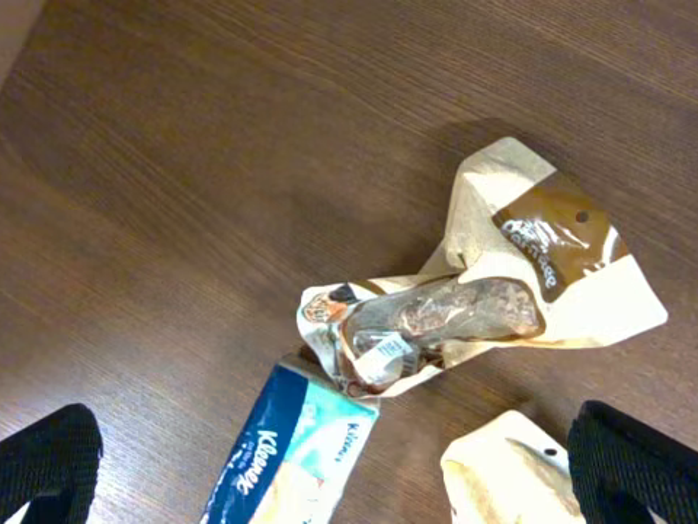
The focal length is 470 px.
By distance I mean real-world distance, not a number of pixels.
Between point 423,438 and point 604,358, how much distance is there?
0.139 meters

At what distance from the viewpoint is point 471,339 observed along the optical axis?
314 mm

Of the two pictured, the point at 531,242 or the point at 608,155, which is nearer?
the point at 531,242

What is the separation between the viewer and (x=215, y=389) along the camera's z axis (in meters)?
0.361

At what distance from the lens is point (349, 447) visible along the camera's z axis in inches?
11.50

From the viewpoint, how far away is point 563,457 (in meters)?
0.307

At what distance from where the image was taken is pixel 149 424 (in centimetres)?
36.5

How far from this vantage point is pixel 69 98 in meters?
0.391

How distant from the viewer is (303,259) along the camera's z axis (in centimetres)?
35.9

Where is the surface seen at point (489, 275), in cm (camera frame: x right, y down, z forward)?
(8.5, 0.8, 28.5)

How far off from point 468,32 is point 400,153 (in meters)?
0.106

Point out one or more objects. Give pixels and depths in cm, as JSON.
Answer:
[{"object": "Kleenex pack", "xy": [297, 459], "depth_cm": 29.3}, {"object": "crumpled cream packet", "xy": [508, 473], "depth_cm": 29.9}]

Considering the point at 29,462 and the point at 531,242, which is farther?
the point at 531,242

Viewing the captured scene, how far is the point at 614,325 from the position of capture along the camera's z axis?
0.967 ft

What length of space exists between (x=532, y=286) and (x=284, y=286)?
6.95 inches

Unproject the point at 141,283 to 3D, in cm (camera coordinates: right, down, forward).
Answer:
(-16.4, 1.7, 37.3)

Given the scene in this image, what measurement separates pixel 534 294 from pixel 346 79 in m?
0.212

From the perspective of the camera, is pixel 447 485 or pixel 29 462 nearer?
pixel 29 462
